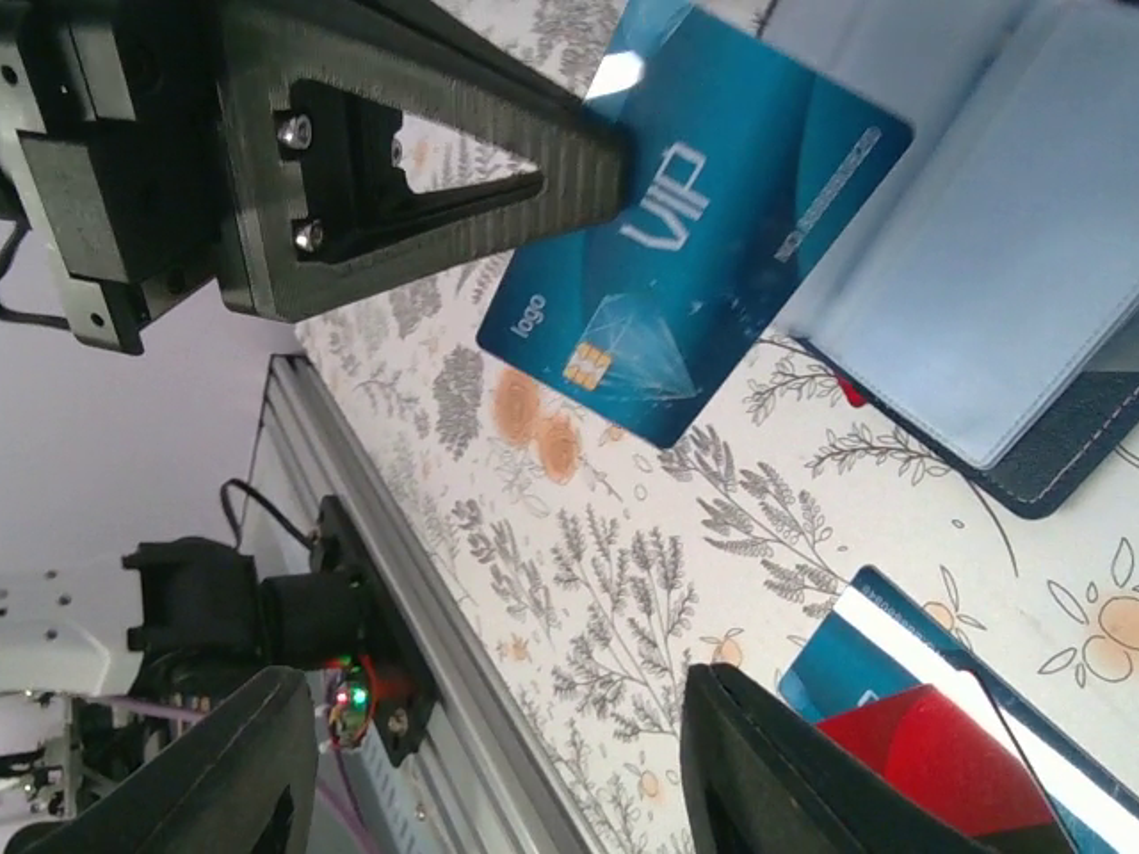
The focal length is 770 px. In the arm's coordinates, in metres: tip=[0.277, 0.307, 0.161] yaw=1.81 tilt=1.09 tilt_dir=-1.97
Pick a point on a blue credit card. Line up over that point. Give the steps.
Blue credit card: pixel (638, 301)
Going straight down, the gripper lands at: (1069, 616)
Gap right in the picture ≈ -0.035 m
Gap up in the picture ≈ 0.068 m
Picture right, in the arm's axes = (cos(yaw), sin(yaw)) = (cos(1.81), sin(1.81)) = (-0.237, 0.972)
Picture up, in the arm's axes = (-sin(yaw), cos(yaw)) = (-0.972, -0.237)
Move = gap right × picture right + gap up × picture up = -0.035 × (-0.237, 0.972) + 0.068 × (-0.972, -0.237) = (-0.058, -0.050) m
New position = tip + move = (0.277, 0.307) + (-0.058, -0.050) = (0.219, 0.257) m
Length of the move = √((-0.058)² + (-0.050)²) = 0.077 m
Lined up before moving (within 0.02 m)? 0.077 ≥ 0.02, so no
